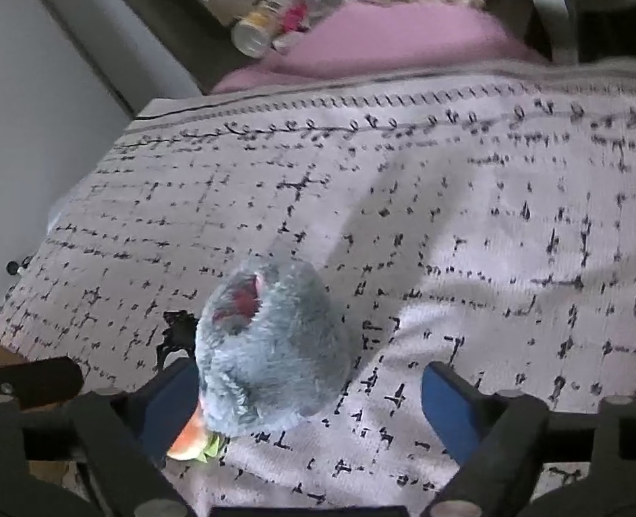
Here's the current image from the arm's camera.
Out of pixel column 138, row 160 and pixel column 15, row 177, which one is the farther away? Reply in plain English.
Pixel column 15, row 177 is the farther one.
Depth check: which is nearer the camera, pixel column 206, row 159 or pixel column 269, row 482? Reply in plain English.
Pixel column 269, row 482 is the nearer one.
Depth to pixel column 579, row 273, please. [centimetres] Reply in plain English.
It's roughly 25.7 centimeters from the lens.
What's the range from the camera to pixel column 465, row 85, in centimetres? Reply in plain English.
Maybe 37.7 centimeters.
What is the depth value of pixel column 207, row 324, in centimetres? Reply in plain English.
Around 27.7 centimeters.
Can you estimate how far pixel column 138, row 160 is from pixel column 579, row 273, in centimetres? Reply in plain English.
About 47.4 centimeters apart.
